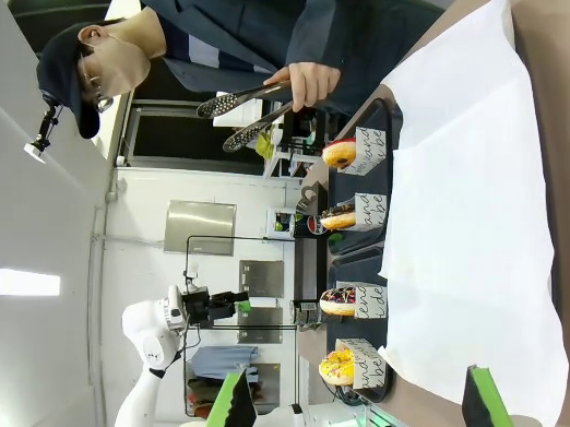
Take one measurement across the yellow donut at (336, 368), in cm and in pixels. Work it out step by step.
Real span ≈ 5.6 cm
Edges: (336, 351), (336, 384)
Span in the image = 384 − 351 = 33 px
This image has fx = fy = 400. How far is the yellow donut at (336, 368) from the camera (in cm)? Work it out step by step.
Depth = focal length × real span ÷ span in the image = 400 × 5.6 ÷ 33 = 67.9 cm
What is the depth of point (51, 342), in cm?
264.7
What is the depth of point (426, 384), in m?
0.452
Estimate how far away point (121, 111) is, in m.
3.439
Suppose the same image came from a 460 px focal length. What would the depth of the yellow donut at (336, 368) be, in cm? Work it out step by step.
Depth = focal length × real span ÷ span in the image = 460 × 5.6 ÷ 33 = 78.1 cm
